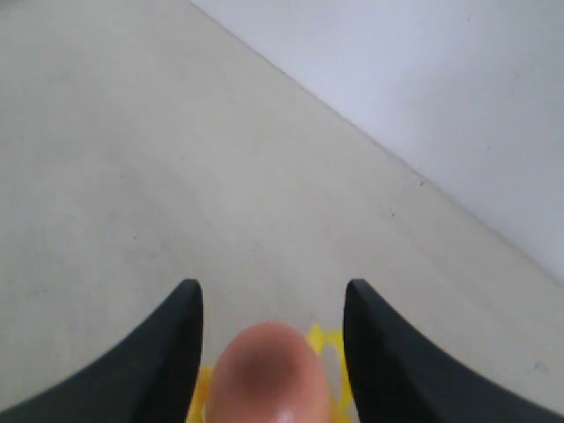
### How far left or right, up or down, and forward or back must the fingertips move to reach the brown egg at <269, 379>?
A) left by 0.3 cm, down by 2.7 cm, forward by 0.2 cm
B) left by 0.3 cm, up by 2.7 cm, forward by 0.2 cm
A) left by 0.3 cm, down by 2.7 cm, forward by 0.2 cm

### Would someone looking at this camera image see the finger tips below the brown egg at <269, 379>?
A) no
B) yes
A) no

